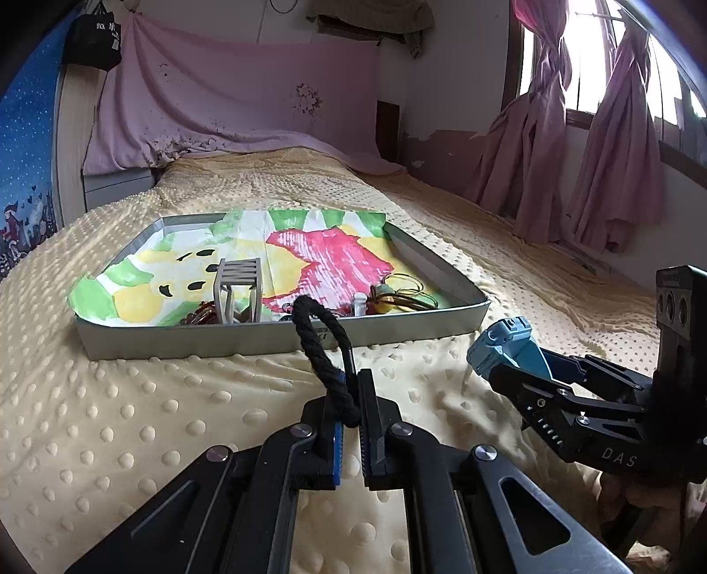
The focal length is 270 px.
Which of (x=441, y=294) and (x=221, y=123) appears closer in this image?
(x=441, y=294)

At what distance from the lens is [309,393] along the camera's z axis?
154 mm

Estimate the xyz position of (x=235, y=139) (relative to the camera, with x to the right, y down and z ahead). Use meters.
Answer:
(-0.541, -0.801, 1.030)

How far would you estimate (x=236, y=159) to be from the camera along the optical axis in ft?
3.259

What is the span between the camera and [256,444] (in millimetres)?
123

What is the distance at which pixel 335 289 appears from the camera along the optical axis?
0.259 meters

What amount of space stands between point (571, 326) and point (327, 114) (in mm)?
1613

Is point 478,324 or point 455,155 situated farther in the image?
point 455,155

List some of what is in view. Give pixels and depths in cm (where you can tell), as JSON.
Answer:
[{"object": "black braided bracelet", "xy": [321, 349]}, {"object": "dotted yellow bedspread", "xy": [133, 420], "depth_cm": 10.9}, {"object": "grey tray", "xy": [274, 342], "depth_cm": 16.6}, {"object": "watch", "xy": [504, 349], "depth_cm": 14.8}, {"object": "beige slatted band", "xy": [239, 287]}]

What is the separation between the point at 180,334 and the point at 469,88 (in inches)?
61.64

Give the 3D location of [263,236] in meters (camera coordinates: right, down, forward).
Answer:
(-0.114, -0.094, 0.339)

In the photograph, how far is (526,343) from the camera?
0.504 ft

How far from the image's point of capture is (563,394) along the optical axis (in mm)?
103

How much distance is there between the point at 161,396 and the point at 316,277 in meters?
0.186

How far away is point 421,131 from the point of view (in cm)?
138.7

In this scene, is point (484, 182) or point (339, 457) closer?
point (339, 457)

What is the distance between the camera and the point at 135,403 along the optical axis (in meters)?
0.116

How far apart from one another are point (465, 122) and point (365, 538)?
153.7 cm
